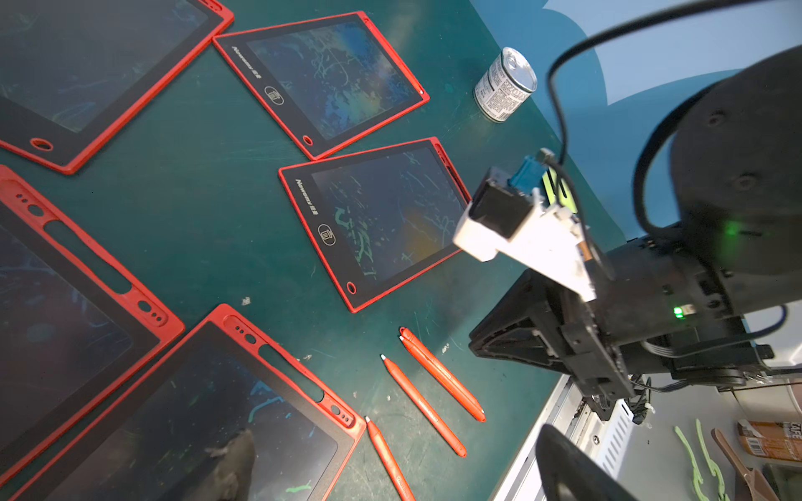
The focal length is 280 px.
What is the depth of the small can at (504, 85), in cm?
40.2
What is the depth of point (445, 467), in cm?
24.6
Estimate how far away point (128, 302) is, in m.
0.18
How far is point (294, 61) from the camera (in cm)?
30.2
